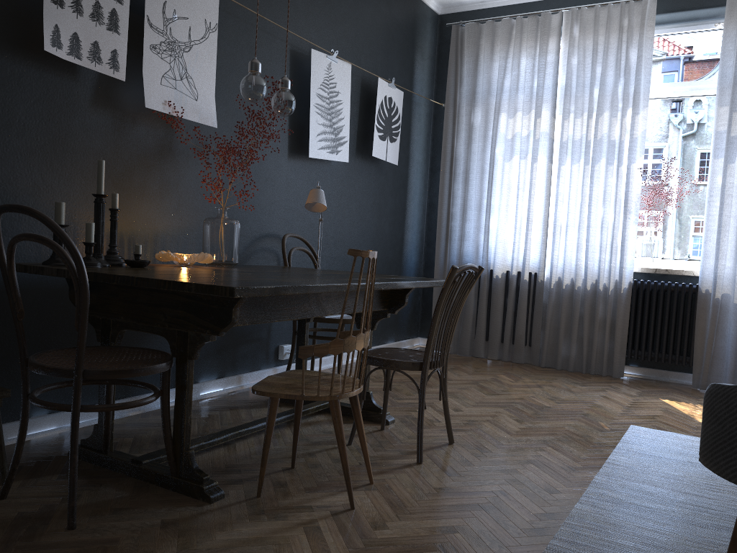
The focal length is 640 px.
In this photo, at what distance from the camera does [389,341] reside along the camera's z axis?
5.33m

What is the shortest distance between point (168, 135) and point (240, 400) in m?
1.42

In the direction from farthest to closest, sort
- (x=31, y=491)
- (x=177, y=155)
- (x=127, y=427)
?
(x=177, y=155), (x=127, y=427), (x=31, y=491)

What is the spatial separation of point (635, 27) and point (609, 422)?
2.99m

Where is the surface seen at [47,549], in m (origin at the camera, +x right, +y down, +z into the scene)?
(-0.86, 0.70, 1.71)

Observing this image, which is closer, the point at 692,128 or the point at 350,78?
the point at 350,78

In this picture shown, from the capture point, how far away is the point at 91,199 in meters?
2.79

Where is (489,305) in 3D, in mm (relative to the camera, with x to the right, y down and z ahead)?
(1001, 157, 5299)

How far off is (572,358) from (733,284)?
3.97 ft

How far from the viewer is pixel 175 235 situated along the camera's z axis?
3.22 metres

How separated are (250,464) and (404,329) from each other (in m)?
3.21

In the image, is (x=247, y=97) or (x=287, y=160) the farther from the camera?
(x=287, y=160)

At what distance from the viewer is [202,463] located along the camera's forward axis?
244 cm

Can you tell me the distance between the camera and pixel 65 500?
2028 mm

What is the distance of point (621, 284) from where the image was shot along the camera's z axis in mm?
4717

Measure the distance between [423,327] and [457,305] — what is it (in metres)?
3.06

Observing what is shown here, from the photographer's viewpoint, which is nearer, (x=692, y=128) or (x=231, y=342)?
(x=231, y=342)

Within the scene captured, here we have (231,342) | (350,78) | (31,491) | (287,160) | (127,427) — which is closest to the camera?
(31,491)

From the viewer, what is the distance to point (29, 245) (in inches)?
101

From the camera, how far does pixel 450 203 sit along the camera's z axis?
17.8 feet

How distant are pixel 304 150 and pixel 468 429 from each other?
6.74 feet

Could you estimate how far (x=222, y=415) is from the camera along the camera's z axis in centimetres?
312

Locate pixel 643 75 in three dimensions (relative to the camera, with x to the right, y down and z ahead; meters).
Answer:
(2.00, -1.54, 4.64)
